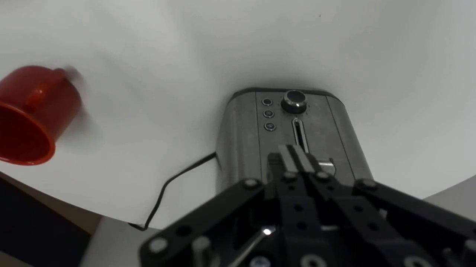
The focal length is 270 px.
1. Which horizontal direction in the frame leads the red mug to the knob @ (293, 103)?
right
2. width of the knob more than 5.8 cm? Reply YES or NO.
NO
